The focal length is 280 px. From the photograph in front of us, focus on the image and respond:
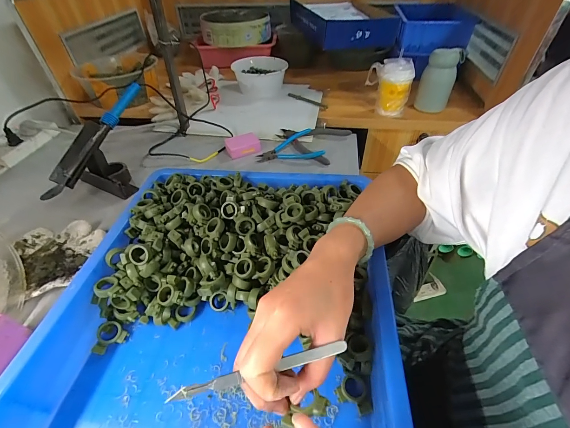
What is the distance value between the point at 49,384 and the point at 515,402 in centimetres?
44.7

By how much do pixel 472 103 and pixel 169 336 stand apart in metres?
0.97

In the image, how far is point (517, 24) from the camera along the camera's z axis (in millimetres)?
665

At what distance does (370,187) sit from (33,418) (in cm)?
44.0

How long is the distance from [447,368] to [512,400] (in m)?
0.11

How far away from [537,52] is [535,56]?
11 mm

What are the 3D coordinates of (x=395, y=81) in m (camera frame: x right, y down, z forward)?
(0.265, -0.319, 0.680)

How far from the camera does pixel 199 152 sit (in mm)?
676

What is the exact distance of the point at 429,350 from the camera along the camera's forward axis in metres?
0.44

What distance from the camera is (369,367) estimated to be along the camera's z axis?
29.8 centimetres

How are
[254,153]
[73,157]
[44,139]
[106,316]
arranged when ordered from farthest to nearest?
[44,139] → [254,153] → [73,157] → [106,316]

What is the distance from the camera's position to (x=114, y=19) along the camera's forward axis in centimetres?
105.3

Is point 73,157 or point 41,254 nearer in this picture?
point 41,254

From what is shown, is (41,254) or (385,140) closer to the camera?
(41,254)

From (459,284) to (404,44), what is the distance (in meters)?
0.96

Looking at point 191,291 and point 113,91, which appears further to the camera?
point 113,91

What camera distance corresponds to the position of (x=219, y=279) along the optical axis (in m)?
0.37

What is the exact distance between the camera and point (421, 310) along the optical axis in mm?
1227

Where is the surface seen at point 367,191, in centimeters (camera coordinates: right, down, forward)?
(10.4, -2.8, 35.5)

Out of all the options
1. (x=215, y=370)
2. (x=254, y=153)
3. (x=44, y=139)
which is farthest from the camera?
(x=44, y=139)

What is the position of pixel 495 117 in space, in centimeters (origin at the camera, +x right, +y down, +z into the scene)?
(19.8, -9.1, 26.6)

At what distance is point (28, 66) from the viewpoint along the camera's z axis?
0.77 metres

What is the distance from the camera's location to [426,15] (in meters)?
1.00
